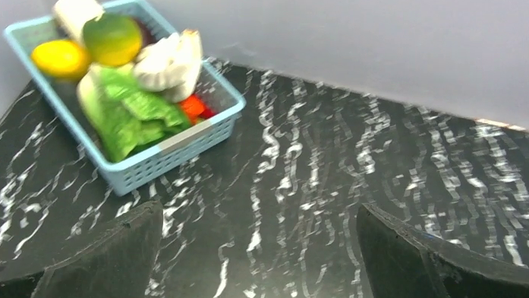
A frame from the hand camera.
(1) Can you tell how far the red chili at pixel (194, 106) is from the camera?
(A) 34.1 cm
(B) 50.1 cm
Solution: B
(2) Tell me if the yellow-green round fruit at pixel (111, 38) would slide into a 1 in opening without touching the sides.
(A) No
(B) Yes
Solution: A
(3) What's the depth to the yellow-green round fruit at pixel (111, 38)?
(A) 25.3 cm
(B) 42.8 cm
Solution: B
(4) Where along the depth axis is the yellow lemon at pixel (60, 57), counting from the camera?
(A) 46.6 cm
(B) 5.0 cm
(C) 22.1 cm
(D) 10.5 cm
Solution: A
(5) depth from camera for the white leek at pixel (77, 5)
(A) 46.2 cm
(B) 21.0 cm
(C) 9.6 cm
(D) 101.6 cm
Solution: A
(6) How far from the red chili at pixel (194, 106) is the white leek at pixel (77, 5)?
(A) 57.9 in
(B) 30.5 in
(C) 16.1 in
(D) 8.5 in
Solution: D
